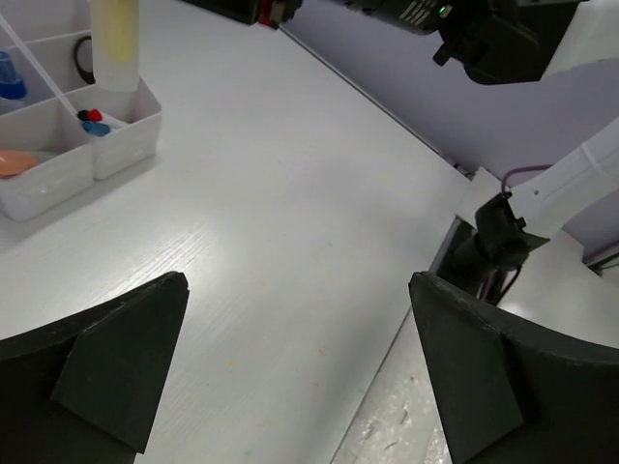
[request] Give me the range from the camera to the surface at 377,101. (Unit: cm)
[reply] 81.8 cm.
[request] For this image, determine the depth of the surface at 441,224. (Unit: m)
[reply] 0.653 m.
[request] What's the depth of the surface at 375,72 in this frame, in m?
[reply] 0.789 m.
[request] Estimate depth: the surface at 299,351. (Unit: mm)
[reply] 429 mm.
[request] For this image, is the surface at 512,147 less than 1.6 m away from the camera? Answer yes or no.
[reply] Yes.
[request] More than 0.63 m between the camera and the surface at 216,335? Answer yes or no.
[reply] No.
